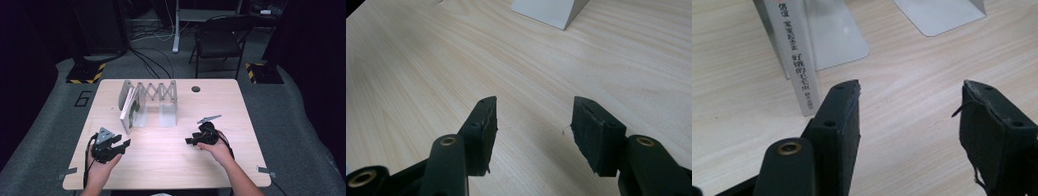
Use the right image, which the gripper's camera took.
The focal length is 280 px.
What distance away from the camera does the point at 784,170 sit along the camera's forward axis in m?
0.065

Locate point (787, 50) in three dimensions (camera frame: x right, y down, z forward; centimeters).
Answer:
(-4.7, -2.9, 17.2)

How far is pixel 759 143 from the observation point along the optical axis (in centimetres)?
22.2

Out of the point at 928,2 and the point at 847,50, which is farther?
the point at 928,2

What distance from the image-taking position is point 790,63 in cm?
18.1

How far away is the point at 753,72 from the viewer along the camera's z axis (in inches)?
10.34

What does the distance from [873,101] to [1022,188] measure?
17.4 cm

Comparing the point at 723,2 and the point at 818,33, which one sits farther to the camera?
the point at 723,2

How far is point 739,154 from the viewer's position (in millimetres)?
217

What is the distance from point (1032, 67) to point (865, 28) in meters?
0.176

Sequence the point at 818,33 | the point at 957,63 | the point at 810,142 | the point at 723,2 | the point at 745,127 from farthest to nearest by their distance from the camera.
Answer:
the point at 723,2, the point at 818,33, the point at 957,63, the point at 745,127, the point at 810,142

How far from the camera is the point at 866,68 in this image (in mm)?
265

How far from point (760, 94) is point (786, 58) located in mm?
85

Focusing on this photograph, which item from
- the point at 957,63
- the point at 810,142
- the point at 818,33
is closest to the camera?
the point at 810,142

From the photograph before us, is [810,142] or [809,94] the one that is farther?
[809,94]

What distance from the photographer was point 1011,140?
0.071 m

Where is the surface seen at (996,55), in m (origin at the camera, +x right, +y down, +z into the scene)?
(0.136, -0.044, 0.275)

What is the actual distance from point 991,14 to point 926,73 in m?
0.126

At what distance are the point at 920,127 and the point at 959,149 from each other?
3.5cm

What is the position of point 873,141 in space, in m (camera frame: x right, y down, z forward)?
(0.007, 0.035, 0.223)

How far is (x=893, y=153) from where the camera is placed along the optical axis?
0.217 m

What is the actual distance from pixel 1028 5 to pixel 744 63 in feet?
1.079

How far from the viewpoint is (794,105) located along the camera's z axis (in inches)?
9.53
